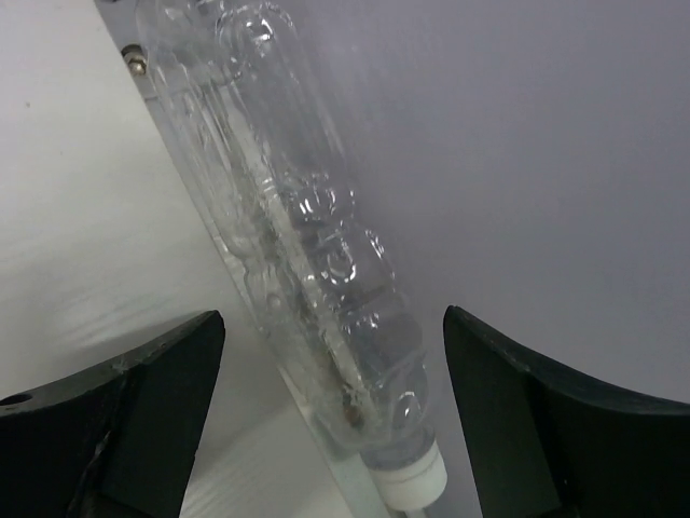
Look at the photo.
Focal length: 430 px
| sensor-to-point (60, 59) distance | 140 millimetres. |
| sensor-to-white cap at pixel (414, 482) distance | 171 millimetres. |
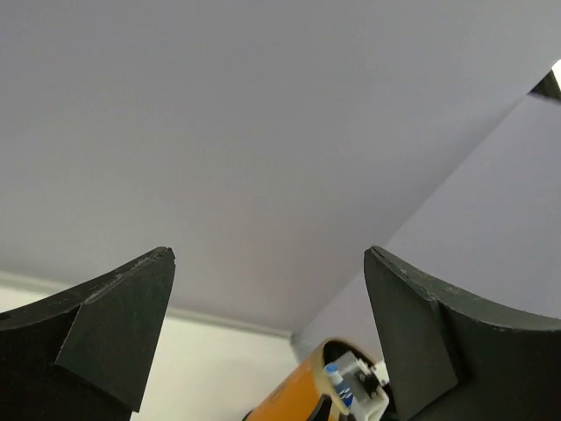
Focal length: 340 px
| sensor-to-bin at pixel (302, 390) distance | 589 millimetres. |
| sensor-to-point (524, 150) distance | 782 millimetres. |
